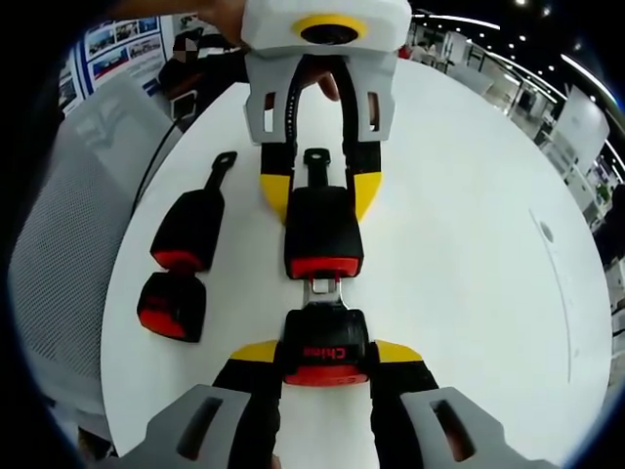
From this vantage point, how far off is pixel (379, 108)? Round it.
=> 12 cm
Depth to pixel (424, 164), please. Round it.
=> 23 cm
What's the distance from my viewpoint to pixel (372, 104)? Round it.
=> 12 cm
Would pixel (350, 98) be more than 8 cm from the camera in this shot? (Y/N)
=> Y
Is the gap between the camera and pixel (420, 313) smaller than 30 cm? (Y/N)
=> Y
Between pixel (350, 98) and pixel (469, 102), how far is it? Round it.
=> 80 cm
